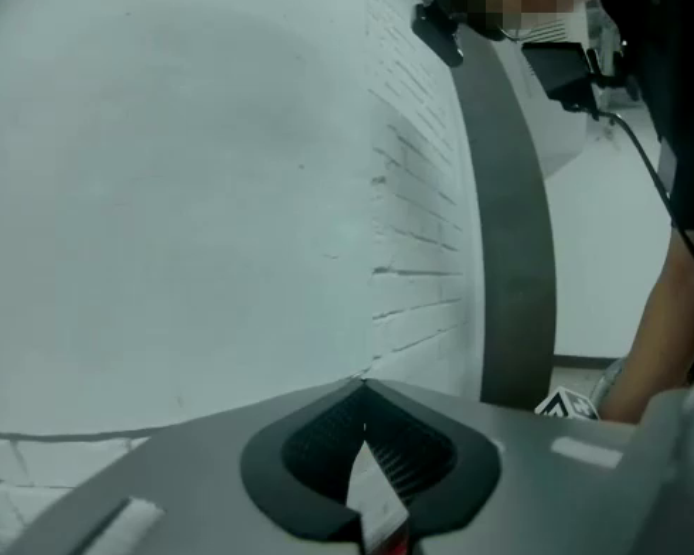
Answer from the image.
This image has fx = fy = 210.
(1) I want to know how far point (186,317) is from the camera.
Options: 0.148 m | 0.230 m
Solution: 0.148 m
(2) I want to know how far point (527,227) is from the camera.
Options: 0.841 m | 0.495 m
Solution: 0.495 m
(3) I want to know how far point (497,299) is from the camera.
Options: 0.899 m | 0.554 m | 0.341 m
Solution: 0.554 m
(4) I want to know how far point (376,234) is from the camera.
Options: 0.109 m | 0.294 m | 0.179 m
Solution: 0.294 m
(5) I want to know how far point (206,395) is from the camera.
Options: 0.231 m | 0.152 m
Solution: 0.152 m
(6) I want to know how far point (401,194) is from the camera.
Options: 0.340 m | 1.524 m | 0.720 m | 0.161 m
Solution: 0.340 m
